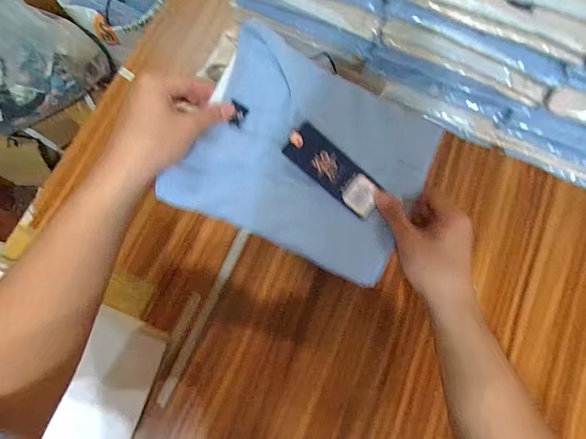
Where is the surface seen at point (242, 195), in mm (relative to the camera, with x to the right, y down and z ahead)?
(-54, -26, 390)

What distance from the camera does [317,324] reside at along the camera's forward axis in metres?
0.491

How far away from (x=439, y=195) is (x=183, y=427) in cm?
47.3

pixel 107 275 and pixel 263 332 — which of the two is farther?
pixel 263 332

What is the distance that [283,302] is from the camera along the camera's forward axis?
0.497m

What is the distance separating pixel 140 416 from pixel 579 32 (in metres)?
0.647

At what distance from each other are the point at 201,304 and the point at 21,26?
995 mm

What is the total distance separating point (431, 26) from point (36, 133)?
123.7 cm

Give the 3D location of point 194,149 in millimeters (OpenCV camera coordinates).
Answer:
(-103, -73, 377)

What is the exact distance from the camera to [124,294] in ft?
1.599

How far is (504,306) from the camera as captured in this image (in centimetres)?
50.5

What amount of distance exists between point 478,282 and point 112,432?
0.518 metres

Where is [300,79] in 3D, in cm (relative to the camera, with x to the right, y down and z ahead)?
(0.8, -15.8, 40.6)

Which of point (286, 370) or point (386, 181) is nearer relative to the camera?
point (386, 181)

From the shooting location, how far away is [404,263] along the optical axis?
37.5 cm

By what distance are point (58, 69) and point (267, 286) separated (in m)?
1.003

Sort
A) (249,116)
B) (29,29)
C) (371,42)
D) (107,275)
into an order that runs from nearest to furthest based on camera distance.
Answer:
(107,275)
(249,116)
(371,42)
(29,29)

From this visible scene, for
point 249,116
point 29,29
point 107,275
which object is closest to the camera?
point 107,275

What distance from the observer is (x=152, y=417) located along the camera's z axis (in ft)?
1.485

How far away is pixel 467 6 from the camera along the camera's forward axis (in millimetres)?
380

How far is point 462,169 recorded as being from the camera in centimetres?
55.2

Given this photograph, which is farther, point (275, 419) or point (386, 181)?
point (275, 419)

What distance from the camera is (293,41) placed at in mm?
530
